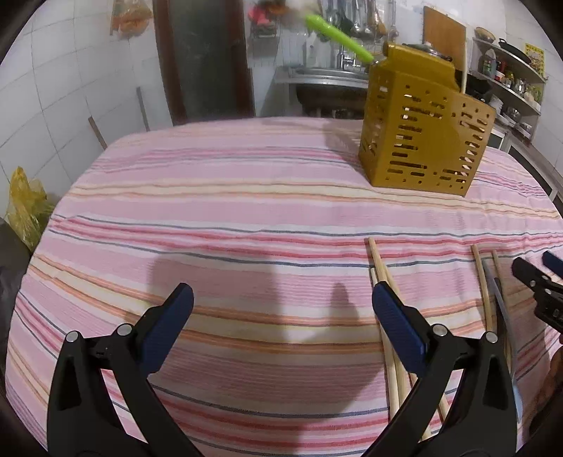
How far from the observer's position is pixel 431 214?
188 millimetres

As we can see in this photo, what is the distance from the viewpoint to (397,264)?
0.500 ft

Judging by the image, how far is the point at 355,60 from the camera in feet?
3.32

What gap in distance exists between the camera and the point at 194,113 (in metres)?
1.37

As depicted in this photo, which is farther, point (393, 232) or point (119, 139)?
point (119, 139)

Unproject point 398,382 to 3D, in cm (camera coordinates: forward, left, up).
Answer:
(9.1, -7.1, -9.6)

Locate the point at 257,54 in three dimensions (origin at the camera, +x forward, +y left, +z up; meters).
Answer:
(1.065, 0.157, 1.076)

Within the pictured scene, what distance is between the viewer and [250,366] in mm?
108

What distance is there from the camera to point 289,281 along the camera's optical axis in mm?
148

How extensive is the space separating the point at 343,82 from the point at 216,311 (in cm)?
93.5

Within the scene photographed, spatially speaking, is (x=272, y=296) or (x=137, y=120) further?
(x=137, y=120)

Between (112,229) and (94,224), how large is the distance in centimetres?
3.9

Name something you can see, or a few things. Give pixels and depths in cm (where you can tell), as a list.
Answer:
- knife blade (503, 309)
- counter (228, 211): 19.6 cm

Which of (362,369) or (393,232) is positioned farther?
(393,232)

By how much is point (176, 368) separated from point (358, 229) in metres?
0.17

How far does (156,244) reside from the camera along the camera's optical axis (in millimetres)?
169

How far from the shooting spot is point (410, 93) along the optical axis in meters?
0.14

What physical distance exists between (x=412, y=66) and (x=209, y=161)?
0.29 m
